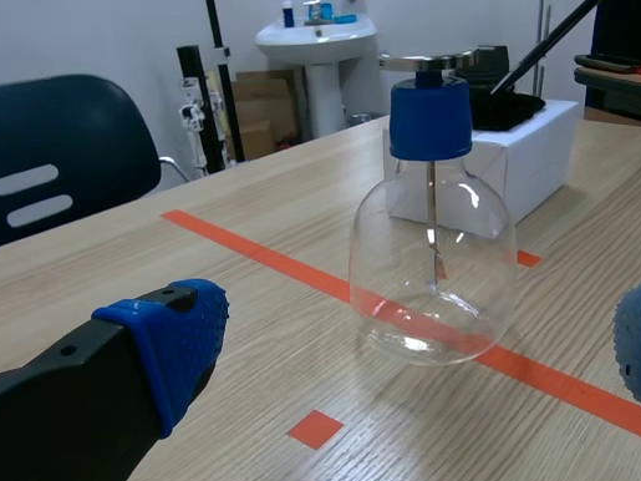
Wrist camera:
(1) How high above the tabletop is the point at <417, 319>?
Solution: 42 mm
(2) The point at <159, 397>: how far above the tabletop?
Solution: 121 mm
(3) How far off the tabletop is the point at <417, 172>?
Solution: 106 mm
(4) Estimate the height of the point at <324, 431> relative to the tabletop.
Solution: 0 mm
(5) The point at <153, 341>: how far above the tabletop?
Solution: 132 mm
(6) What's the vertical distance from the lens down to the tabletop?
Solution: 183 mm
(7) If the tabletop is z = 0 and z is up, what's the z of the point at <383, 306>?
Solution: 45 mm
